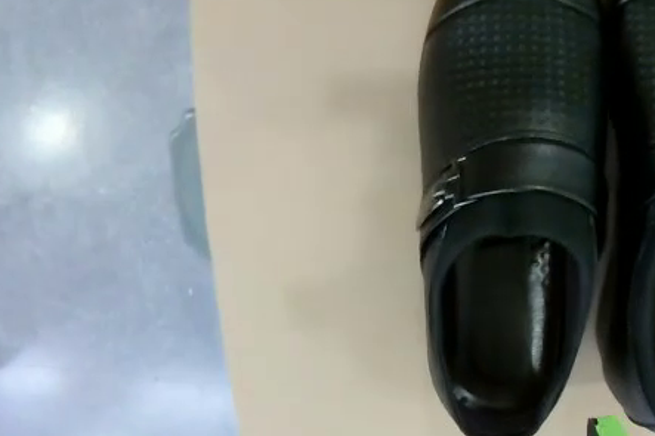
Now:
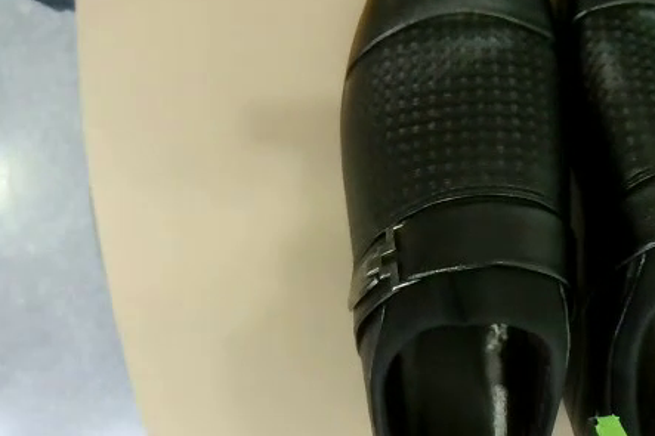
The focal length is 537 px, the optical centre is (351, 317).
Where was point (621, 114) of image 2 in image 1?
[651, 84]
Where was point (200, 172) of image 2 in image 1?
[295, 111]
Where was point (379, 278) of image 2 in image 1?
[443, 199]
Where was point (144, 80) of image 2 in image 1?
[250, 30]
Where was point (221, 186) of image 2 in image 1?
[312, 125]
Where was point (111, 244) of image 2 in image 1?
[210, 169]
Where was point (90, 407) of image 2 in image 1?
[148, 348]
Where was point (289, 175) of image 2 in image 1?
[372, 118]
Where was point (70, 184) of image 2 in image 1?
[145, 132]
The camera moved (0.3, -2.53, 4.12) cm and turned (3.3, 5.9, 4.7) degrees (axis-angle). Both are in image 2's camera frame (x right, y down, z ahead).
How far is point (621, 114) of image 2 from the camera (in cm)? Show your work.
Same point in image 1: (651, 84)
Lens distortion: too large to triangulate
Estimated depth ~ 16.7 cm
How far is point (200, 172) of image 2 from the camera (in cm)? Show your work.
Same point in image 1: (295, 111)
Lens distortion: too large to triangulate
Estimated depth ~ 24.5 cm
